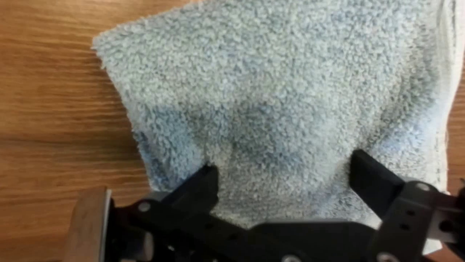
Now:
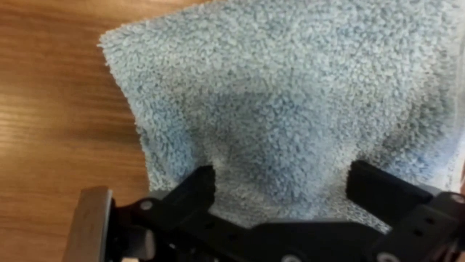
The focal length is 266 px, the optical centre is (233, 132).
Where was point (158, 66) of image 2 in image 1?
moved
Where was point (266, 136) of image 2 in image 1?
moved
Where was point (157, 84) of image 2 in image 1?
moved
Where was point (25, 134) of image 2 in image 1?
out of view
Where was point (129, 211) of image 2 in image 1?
on the gripper
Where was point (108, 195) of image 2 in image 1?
on the gripper
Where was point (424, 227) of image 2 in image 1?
on the gripper
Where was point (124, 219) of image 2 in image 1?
on the gripper
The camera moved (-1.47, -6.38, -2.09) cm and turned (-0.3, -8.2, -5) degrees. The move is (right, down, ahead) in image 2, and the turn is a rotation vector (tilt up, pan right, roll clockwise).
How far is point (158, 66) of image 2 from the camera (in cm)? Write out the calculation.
Match in image 1: it moved, so can't triangulate
Estimated depth ≈ 12.0 cm
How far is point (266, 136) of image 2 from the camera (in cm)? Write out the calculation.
Match in image 1: it moved, so can't triangulate
Estimated depth ≈ 13.0 cm
